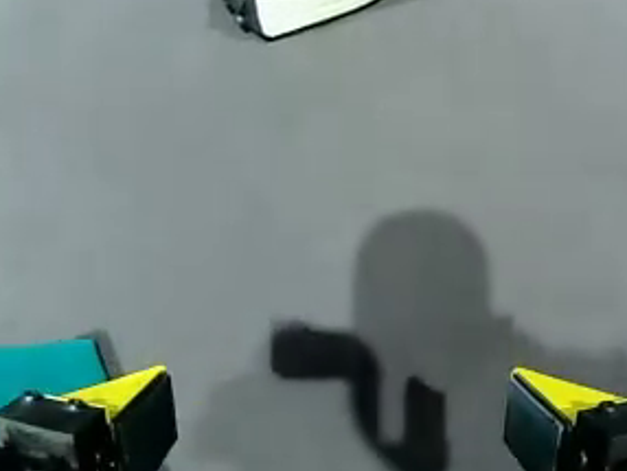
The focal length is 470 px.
### Say the depth of the surface at (329, 353). Tell me briefly.
244 millimeters or so.

### the depth at the surface at (608, 342)? Tell me briefly.
Approximately 223 millimeters.

### Give me the direct distance from the surface at (329, 353) to the surface at (465, 150). Tell me briefly.
approx 135 millimeters

### Tell me the distance between the camera and the surface at (82, 257). Tell me briefly.
Approximately 269 millimeters.

### How far into the scene is the surface at (465, 150), counting from the camera? Tell me briefly.
It's about 247 millimeters away.

### Please tell me the depth of the surface at (174, 29) as seen from the camera. Tell me briefly.
About 280 millimeters.

### Please verify whether the lens is less than 500 millimeters from the surface at (242, 25). Answer yes or no.
yes

### Looking at this photo, what's the depth of the surface at (297, 456)? Tell me briefly.
Somewhere near 239 millimeters.

